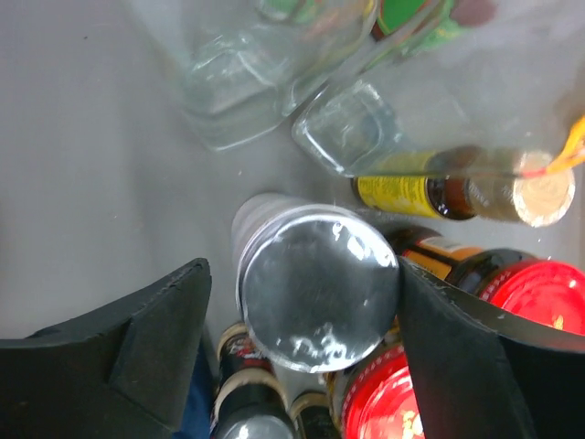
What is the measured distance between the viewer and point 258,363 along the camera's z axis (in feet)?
0.708

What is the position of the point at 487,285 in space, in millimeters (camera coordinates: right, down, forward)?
(86, 30, 160)

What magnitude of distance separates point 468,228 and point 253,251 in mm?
239

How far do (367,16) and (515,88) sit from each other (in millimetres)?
207

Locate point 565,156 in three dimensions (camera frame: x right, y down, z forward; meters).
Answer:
(0.072, -0.017, 0.095)

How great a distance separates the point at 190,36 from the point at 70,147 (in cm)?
10.9

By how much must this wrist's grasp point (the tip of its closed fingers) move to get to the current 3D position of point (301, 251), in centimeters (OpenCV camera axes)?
(0.0, -0.9, -3.0)

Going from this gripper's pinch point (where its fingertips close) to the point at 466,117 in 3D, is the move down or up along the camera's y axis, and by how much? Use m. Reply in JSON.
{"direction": "up", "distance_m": 0.050}

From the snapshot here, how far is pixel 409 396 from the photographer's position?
0.487 ft

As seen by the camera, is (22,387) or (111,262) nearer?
(22,387)

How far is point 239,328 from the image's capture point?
26.2cm

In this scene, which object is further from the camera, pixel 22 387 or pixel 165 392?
pixel 165 392

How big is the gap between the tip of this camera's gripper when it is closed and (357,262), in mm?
34

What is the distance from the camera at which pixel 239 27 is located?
0.802ft

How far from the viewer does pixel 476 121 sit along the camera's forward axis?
10.4cm

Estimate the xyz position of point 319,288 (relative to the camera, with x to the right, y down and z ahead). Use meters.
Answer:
(0.008, 0.023, 0.121)

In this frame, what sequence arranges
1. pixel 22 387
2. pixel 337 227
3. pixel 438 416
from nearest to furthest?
pixel 22 387 < pixel 438 416 < pixel 337 227

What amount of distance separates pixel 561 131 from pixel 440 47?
0.128ft

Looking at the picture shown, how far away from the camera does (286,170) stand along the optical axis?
0.263m

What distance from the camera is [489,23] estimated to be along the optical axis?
8.3 centimetres

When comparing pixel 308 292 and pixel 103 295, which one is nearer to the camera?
pixel 308 292

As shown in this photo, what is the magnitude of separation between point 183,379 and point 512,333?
96 millimetres

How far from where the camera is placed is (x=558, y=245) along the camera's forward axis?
1.040 feet

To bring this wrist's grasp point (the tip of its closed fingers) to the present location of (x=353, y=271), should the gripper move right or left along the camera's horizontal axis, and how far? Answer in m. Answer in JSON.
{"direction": "right", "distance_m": 0.018}

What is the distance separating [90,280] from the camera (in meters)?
0.246

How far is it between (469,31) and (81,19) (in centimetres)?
24.1

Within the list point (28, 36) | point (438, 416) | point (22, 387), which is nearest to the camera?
point (22, 387)
